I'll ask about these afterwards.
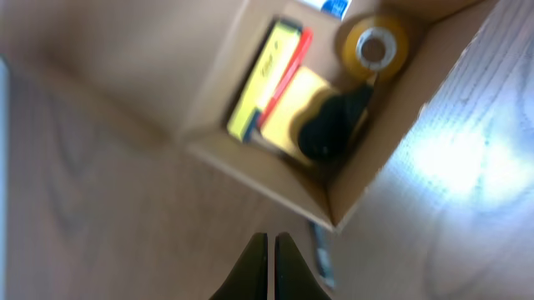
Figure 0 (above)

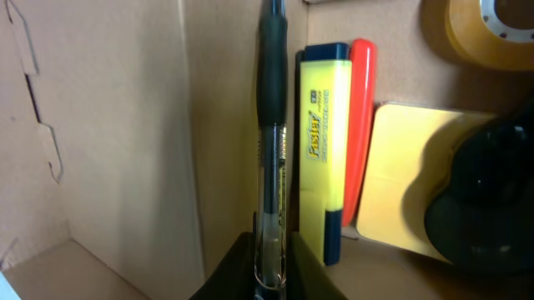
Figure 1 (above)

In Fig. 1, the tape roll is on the right.
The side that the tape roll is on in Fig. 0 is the right.
